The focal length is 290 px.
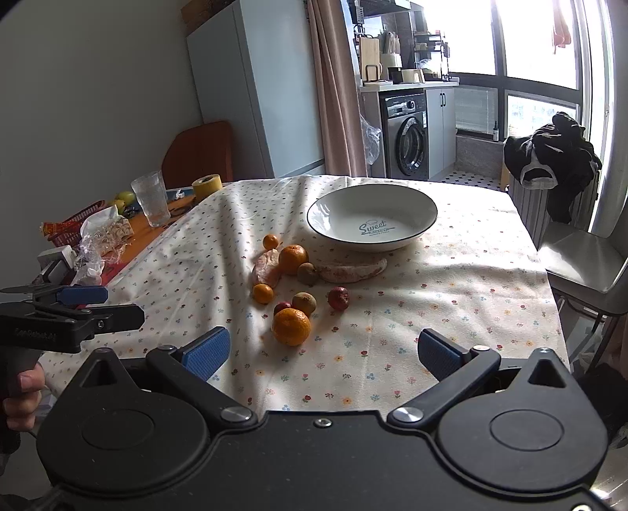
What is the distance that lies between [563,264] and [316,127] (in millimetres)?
1204

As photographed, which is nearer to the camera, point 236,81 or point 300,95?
point 236,81

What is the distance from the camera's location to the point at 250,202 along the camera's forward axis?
647mm

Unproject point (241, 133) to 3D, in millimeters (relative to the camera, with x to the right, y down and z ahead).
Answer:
(-364, -564, 1201)

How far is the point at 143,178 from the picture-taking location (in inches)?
23.23

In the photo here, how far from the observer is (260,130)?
1120 millimetres

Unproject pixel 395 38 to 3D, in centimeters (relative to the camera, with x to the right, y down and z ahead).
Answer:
(67.2, -203.7, 208.3)

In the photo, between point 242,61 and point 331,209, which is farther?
point 242,61

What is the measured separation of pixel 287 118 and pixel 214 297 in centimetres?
104.3

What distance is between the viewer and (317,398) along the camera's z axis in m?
0.242

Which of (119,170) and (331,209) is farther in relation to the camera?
(119,170)

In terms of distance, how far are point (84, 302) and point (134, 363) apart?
0.229 meters

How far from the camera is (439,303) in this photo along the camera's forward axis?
314 mm

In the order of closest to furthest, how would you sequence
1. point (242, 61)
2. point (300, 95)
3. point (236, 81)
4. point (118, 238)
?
point (118, 238), point (242, 61), point (236, 81), point (300, 95)

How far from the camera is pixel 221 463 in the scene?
0.041 m

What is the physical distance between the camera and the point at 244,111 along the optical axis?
1121mm

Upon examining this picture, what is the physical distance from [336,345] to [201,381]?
23.3 cm

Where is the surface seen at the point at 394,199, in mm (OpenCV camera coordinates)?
(126, -106, 499)

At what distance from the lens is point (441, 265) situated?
0.360 meters

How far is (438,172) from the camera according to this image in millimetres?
2372

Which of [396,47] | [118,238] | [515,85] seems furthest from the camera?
[396,47]

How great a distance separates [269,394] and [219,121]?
52.74 inches

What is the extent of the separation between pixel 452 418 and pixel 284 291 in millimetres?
327
